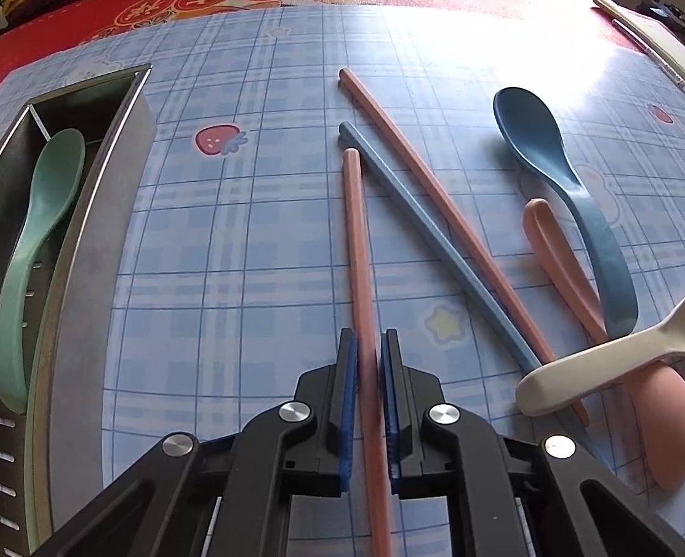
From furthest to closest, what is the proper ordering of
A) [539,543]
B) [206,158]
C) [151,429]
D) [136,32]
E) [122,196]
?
[136,32] → [206,158] → [122,196] → [151,429] → [539,543]

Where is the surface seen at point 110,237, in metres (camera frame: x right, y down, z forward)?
(-0.098, -0.015, 0.138)

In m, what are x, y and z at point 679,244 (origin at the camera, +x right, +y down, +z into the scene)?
(0.196, -0.014, 0.156)

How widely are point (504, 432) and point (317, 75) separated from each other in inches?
8.58

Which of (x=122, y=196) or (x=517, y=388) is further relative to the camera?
(x=122, y=196)

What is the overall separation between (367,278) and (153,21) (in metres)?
0.342

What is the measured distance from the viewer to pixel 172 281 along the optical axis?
0.145 metres

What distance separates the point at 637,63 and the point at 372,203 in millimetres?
377

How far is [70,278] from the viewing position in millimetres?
102

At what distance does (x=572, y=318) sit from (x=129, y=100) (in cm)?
22.0

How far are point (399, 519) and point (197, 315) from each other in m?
0.103

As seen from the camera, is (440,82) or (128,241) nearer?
(128,241)

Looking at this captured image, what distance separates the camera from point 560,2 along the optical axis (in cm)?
33.6

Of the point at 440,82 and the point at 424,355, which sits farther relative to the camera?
the point at 440,82

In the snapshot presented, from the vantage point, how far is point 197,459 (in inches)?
2.62

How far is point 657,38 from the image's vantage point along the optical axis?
0.993ft

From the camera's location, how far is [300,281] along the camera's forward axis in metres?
0.147

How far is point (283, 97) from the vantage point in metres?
0.202

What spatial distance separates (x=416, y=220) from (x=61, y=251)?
0.464 ft

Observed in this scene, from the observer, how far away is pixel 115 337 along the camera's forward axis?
133 mm

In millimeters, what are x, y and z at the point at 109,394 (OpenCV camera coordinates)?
(-90, 47, 122)

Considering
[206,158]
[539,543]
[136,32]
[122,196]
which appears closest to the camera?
[539,543]

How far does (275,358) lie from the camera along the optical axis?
13.2 cm
